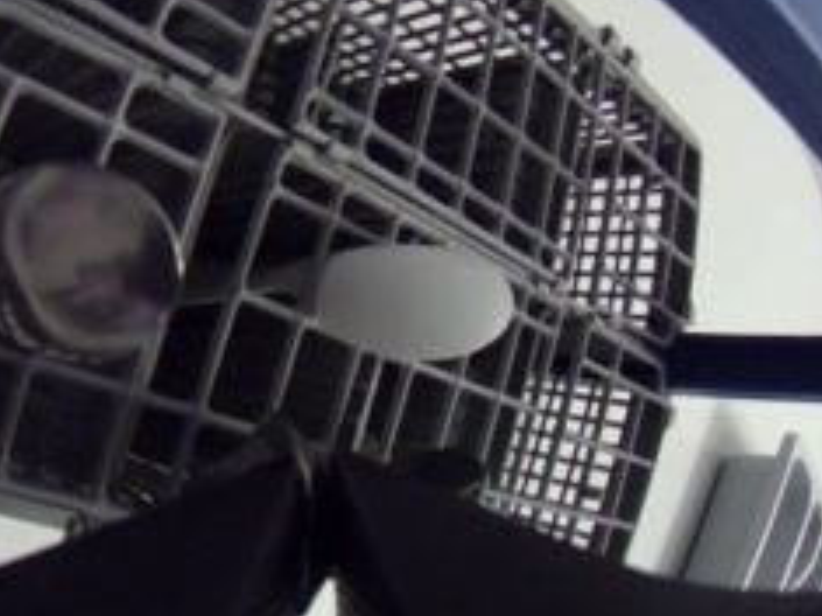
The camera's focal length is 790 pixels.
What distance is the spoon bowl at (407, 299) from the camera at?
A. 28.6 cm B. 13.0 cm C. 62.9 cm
B.
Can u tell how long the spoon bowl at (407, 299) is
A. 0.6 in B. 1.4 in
B.
